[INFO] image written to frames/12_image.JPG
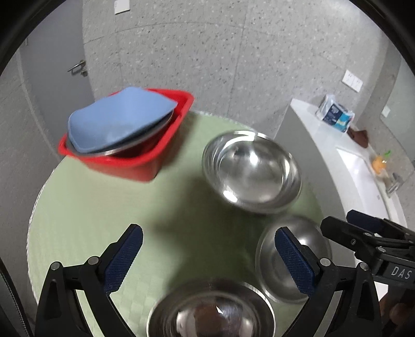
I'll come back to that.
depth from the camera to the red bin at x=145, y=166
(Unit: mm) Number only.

239

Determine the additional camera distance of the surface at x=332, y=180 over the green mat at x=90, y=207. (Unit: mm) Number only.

186

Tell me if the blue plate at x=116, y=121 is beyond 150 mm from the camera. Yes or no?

yes

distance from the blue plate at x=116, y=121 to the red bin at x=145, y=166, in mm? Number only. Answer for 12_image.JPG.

134

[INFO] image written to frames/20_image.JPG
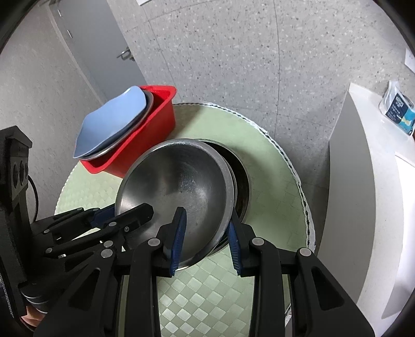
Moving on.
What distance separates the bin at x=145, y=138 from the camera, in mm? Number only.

251

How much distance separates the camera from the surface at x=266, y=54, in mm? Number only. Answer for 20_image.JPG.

488

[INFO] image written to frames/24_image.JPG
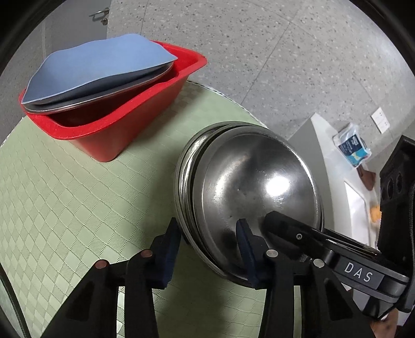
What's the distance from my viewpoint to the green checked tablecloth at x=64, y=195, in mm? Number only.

141

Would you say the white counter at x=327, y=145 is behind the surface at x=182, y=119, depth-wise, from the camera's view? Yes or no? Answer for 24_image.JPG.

yes

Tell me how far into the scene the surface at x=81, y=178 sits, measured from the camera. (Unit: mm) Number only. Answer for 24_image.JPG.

157

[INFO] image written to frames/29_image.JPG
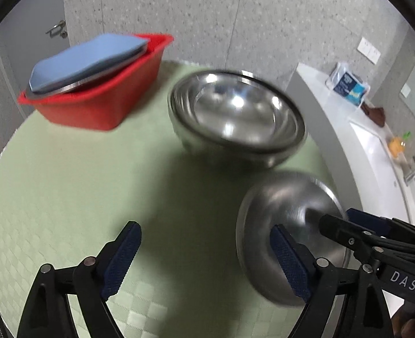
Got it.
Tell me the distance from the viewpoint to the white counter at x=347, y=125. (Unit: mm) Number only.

501

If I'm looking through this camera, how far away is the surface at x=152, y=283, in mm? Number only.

149

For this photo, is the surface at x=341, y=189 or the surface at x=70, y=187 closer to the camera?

surface at x=70, y=187

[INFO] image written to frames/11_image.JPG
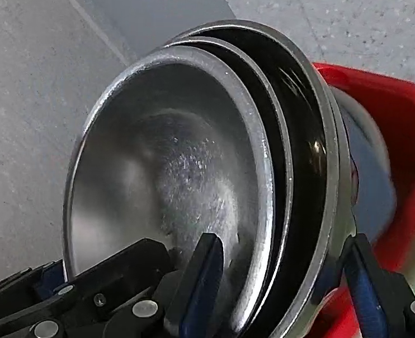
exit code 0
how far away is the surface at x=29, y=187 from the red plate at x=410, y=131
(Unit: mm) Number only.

1695

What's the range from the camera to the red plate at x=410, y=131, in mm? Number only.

204

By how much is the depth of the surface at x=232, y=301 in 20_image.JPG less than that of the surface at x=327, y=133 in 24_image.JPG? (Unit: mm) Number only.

498

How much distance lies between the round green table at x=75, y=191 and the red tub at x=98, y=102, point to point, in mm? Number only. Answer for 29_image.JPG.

114

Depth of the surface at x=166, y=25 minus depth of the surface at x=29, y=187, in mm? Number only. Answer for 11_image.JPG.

-248

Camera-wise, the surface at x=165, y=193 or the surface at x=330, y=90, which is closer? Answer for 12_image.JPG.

surface at x=165, y=193

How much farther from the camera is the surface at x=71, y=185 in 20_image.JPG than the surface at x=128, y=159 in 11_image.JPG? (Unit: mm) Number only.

164

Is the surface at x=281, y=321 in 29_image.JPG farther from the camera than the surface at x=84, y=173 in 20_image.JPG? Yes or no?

no

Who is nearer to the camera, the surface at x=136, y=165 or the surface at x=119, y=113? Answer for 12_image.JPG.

surface at x=136, y=165

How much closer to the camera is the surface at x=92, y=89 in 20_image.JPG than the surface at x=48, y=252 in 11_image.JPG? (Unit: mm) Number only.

456

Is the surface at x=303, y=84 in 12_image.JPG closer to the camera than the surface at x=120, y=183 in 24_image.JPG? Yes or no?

no

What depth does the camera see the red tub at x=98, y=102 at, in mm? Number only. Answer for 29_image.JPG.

174

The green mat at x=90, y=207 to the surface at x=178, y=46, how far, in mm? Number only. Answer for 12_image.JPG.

737

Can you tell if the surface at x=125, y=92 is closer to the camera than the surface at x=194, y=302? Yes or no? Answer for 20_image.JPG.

no

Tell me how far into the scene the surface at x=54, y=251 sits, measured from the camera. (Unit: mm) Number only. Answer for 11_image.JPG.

1729

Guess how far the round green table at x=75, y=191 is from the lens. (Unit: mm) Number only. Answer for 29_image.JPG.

187

